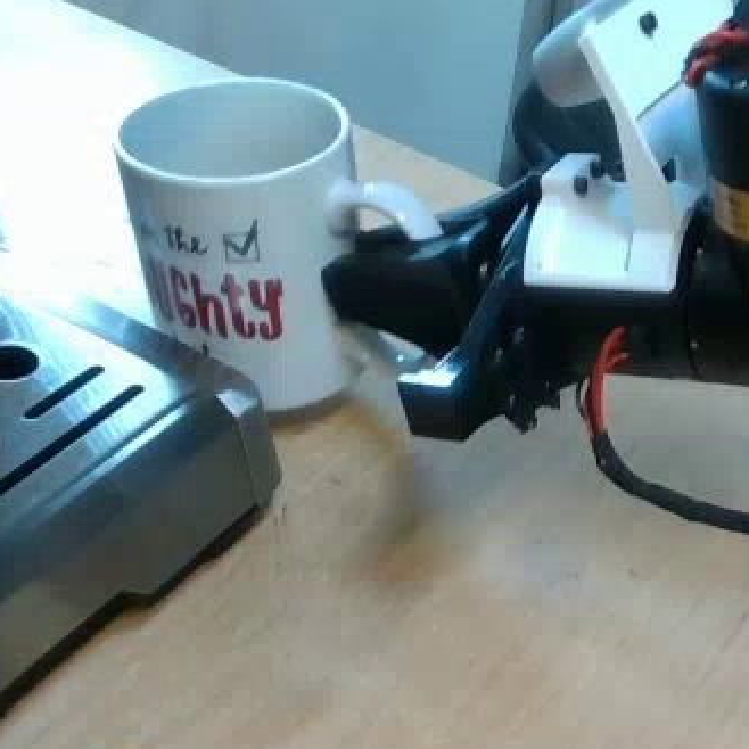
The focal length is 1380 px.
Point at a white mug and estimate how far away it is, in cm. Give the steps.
Pixel: (265, 228)
Opposite edges: (174, 334), (342, 110)
Size in pixels = sqrt((342 - 174)^2 + (334 - 110)^2) = 280 px
Real size: about 10.1 cm
Depth = focal length * real size / size in pixels = 1380 * 10.1 / 280 = 49.8 cm
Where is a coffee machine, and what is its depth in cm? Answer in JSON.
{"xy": [42, 461], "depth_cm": 41.8}
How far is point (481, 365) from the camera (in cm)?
41.1
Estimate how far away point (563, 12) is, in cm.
130.4
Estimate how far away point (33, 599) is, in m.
0.39
